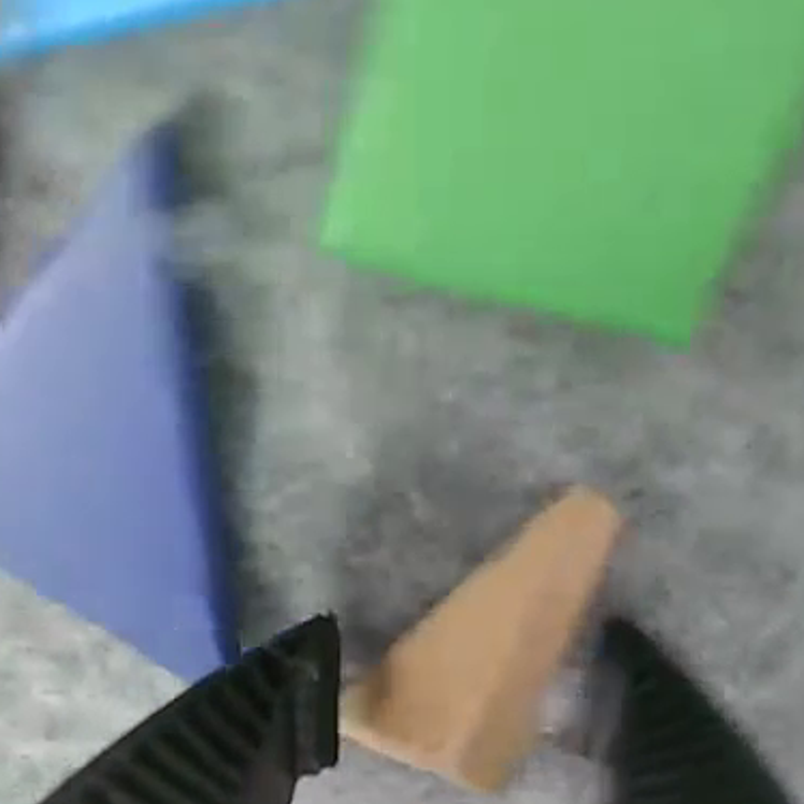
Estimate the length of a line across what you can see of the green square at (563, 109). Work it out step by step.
Physical size ~ 3.3 cm
Edges: (362, 61), (780, 161)
Size in pixels = sqrt((780 - 362)**2 + (161 - 61)**2) = 430 px
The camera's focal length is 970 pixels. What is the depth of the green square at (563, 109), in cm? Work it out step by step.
Depth = focal length * physical size / size in pixels = 970 * 3.3 / 430 = 7.4 cm
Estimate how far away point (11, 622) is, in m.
0.121
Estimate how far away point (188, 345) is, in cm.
9.3
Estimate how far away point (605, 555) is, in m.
0.105
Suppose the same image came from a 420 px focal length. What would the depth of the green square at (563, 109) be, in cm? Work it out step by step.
Depth = focal length * physical size / size in pixels = 420 * 3.3 / 430 = 3.2 cm
